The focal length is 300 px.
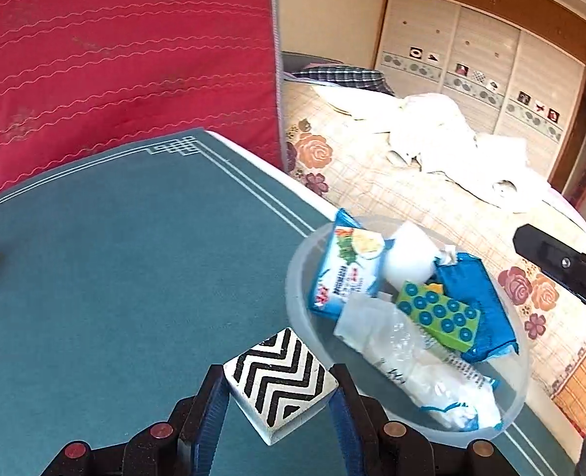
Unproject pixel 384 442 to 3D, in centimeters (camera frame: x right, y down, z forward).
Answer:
(2.6, 5.3, 6.5)

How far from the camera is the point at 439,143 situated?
90.6 cm

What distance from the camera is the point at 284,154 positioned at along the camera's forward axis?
0.840 meters

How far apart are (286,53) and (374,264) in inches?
73.94

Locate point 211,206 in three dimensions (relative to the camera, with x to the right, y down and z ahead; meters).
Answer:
(-0.089, -0.036, 0.327)

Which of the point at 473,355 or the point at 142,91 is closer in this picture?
the point at 473,355

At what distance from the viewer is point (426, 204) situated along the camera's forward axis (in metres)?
0.885

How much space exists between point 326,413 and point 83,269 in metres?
0.236

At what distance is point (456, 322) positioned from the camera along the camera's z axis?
174 mm

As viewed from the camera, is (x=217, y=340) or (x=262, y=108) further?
(x=262, y=108)

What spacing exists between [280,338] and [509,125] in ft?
12.022

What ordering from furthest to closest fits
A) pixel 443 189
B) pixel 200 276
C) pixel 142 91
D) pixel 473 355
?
pixel 443 189 → pixel 142 91 → pixel 200 276 → pixel 473 355

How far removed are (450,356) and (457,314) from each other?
29 millimetres

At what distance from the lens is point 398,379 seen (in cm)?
16.8

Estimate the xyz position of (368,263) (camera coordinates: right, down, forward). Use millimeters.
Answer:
(59, 19, 231)

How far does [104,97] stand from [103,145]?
9.9cm

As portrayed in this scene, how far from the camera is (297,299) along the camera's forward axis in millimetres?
198

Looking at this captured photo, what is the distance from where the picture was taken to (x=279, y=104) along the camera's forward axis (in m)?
0.778

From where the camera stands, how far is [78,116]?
17.07 inches

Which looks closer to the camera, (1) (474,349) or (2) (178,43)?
(1) (474,349)

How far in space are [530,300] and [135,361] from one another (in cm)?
104.2

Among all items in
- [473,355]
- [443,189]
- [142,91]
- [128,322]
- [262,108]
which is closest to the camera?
[473,355]

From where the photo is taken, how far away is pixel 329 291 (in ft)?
0.705
